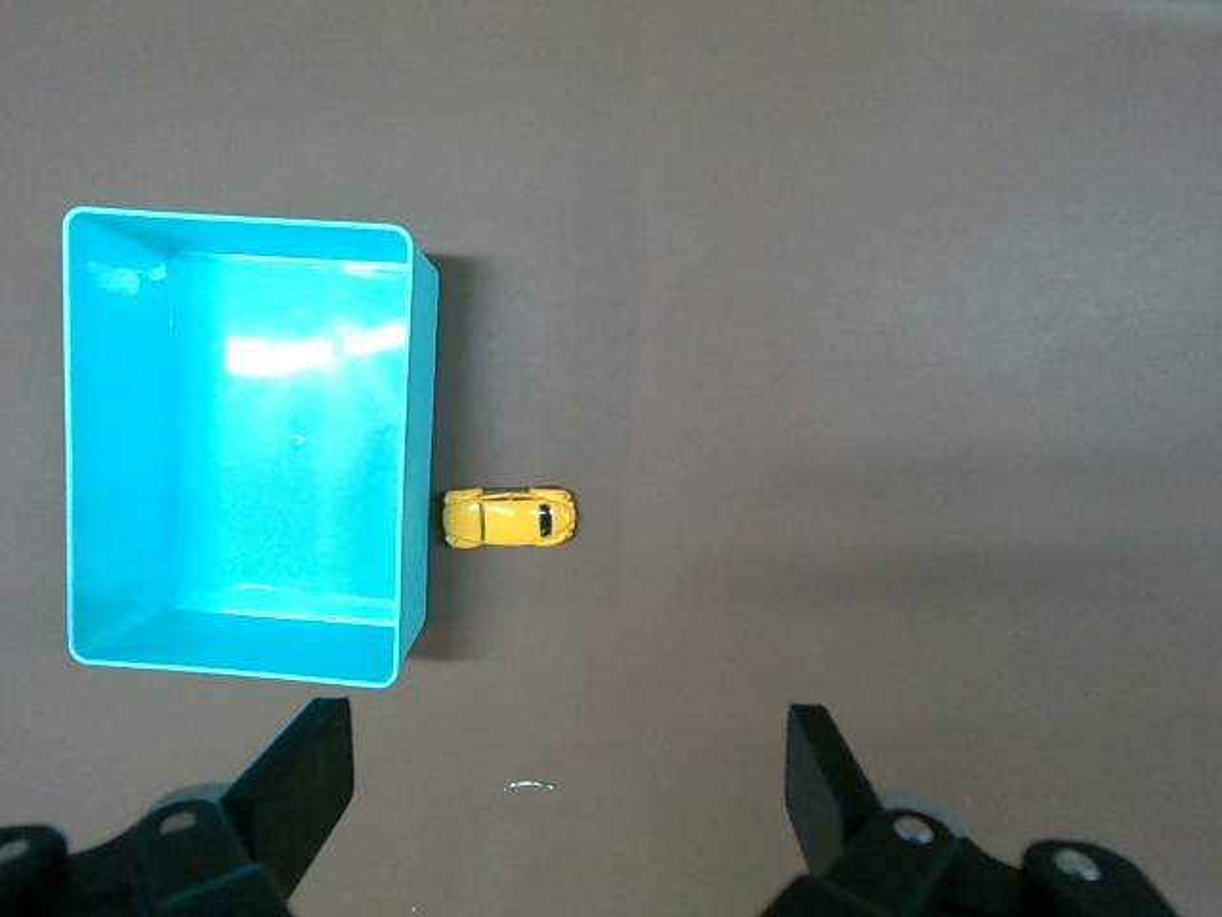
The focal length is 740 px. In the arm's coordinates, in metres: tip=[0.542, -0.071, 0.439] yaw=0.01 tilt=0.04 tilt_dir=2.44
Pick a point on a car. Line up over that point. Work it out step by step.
Car: pixel (510, 516)
Going straight down, the gripper lands at: (622, 509)
Gap right in the picture: about -0.087 m
Gap up in the picture: about -0.001 m
Picture right, in the arm's axes = (cos(yaw), sin(yaw)) = (cos(0.01), sin(0.01)) = (1.000, 0.010)
Picture up, in the arm's axes = (-sin(yaw), cos(yaw)) = (-0.010, 1.000)
Move = gap right * picture right + gap up * picture up = -0.087 * (1.000, 0.010) + (-0.001) * (-0.010, 1.000) = (-0.087, -0.002) m
New position = tip + move = (0.542, -0.071) + (-0.087, -0.002) = (0.455, -0.073) m
Length of the move = sqrt((-0.087)^2 + (-0.002)^2) = 0.087 m
Lined up already (within 0.02 m)? 0.087 >= 0.02, so no
